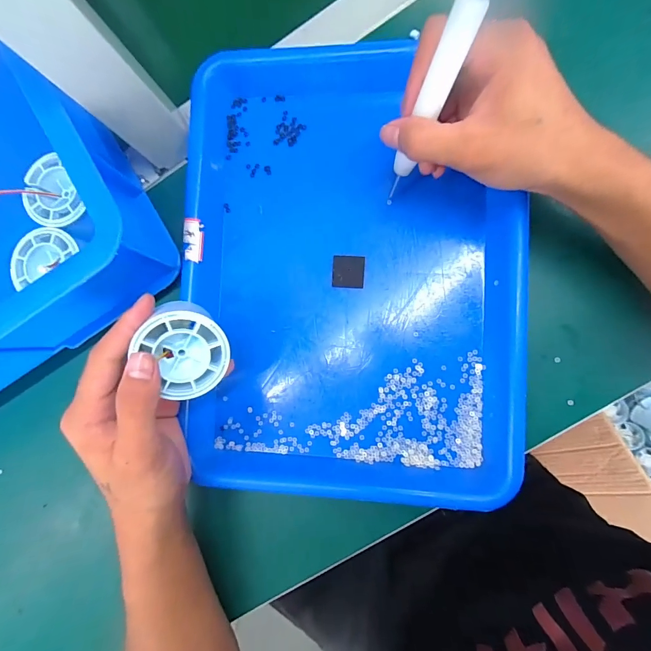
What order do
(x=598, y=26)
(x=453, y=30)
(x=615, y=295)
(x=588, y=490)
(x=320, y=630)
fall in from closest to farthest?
(x=453, y=30), (x=615, y=295), (x=598, y=26), (x=320, y=630), (x=588, y=490)

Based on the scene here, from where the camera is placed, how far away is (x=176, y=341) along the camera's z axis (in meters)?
0.226

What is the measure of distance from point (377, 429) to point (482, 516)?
0.642 ft

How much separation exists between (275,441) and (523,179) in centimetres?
25.0

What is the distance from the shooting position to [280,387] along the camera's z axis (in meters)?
0.285

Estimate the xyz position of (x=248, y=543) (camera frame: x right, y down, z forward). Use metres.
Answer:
(-0.068, 0.195, 0.308)

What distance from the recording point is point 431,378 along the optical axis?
268 mm

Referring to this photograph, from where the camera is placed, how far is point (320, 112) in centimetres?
29.4

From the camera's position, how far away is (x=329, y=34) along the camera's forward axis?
0.302m

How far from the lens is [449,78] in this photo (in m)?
0.193

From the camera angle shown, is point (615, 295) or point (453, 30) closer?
point (453, 30)

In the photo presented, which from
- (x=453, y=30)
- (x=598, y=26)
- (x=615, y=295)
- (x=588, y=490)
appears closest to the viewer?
(x=453, y=30)

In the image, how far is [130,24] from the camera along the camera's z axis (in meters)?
0.566

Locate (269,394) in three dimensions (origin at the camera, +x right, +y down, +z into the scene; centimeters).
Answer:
(-4.6, 5.7, 28.6)

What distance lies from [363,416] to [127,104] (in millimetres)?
275

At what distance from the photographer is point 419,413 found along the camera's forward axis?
0.267 metres

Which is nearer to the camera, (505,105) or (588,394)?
(505,105)

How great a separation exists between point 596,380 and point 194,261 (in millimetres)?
316

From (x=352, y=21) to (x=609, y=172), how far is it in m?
0.242

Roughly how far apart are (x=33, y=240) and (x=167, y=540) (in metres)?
0.231

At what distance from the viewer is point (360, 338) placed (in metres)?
0.278

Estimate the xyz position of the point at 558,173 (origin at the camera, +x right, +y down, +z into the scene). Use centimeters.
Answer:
(13.1, -8.5, 19.5)

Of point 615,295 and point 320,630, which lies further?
point 320,630
